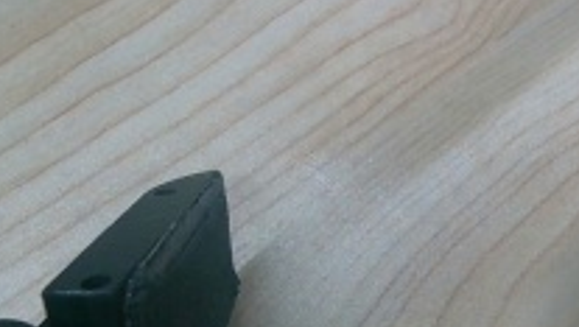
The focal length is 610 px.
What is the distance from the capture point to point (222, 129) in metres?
0.13

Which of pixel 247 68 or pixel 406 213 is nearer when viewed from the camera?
pixel 406 213

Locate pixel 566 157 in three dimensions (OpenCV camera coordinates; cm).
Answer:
(5.4, -0.1, 11.2)

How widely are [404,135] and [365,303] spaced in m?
0.04

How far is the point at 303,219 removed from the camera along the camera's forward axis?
0.373 feet

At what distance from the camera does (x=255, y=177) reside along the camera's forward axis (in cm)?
12.0

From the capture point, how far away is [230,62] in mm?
135

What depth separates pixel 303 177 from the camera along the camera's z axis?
0.388ft

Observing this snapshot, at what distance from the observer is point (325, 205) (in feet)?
0.38

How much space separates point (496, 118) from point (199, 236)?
0.214 feet

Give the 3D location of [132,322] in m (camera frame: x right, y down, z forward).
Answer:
(-0.017, 0.017, 0.068)

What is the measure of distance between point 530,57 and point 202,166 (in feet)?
0.23

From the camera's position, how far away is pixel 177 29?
0.14 metres

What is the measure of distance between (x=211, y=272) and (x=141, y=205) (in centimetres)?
1.3

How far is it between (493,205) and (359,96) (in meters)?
0.04

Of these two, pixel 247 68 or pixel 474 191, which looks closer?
pixel 474 191

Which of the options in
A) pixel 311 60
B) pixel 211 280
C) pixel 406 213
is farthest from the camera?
pixel 311 60

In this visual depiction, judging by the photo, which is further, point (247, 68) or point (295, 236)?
point (247, 68)

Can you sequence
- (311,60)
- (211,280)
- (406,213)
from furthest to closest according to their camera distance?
1. (311,60)
2. (406,213)
3. (211,280)

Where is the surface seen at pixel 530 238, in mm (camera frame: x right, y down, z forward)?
(44, 13, 105)

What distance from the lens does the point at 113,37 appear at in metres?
0.14

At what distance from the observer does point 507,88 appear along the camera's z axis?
4.79 inches

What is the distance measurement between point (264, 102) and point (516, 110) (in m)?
0.05
